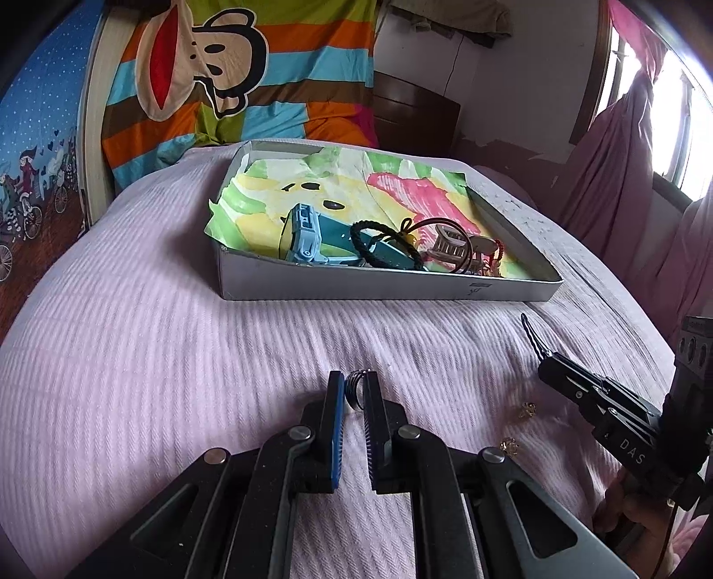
Prompt: Tell me the distance between the camera and point column 179, row 181. I need it in m.
Response: 0.206 m or so.

Prompt: In this image, which is closer: point column 252, row 233 or point column 229, row 473?
Response: Point column 229, row 473, by the look of it.

Prompt: What's the 3D distance point column 179, row 181 to point column 230, row 377, in m?
Response: roughly 0.216 m

Prompt: Along the viewing direction, how far away is point column 257, row 377, in m?
Response: It's 0.115 m away.

Prompt: From where this photo was taken, how far away is point column 154, row 433, in m?
Response: Around 0.072 m.

